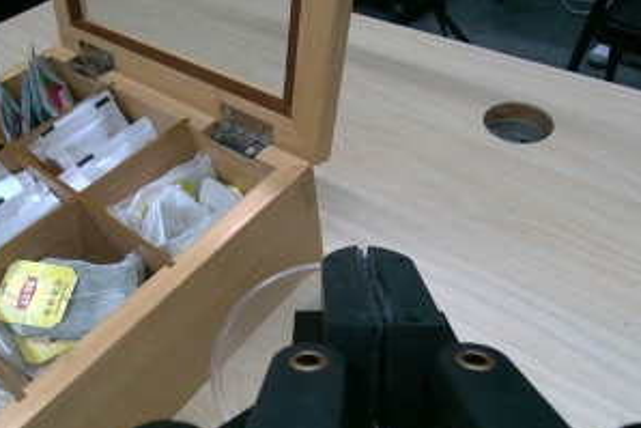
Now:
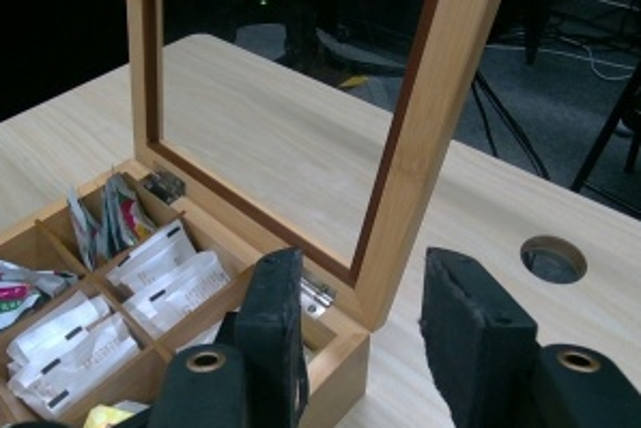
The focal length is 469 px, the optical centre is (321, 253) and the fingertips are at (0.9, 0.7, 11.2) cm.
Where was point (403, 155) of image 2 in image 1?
out of view
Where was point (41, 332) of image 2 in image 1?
out of view
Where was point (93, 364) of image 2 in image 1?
[11, 224]
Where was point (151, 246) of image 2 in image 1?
[78, 116]
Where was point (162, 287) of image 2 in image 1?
[90, 152]
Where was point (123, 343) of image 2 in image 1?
[44, 201]
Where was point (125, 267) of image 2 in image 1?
[50, 139]
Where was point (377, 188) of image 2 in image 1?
out of view
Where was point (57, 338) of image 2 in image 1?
out of view
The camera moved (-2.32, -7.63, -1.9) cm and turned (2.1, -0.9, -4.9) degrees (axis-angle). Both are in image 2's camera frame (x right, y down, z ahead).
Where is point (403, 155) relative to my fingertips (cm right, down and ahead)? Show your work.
In image 1: out of view, so can't triangulate
Estimated depth ≈ 19.8 cm
Right of the camera = (x - centre x) * depth / focal length = (403 - 321) * 19.8 / 469 = 3.5 cm
Down from the camera = (y - centre y) * depth / focal length = (155 - 253) * 19.8 / 469 = -4.1 cm
Offset = (right, down, depth) - fingertips = (3.5, -4.1, 19.8) - (0.9, 0.7, 11.2) = (2.6, -4.8, 8.6) cm
Between the fingers? no
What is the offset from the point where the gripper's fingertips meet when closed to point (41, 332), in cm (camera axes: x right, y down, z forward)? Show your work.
In image 1: out of view, so can't triangulate
Estimated depth ≈ 26.3 cm
Right of the camera = (x - centre x) * depth / focal length = (41 - 321) * 26.3 / 469 = -15.7 cm
Down from the camera = (y - centre y) * depth / focal length = (332 - 253) * 26.3 / 469 = 4.4 cm
Offset = (right, down, depth) - fingertips = (-15.7, 4.4, 26.3) - (0.9, 0.7, 11.2) = (-16.6, 3.7, 15.1) cm
Between the fingers? no
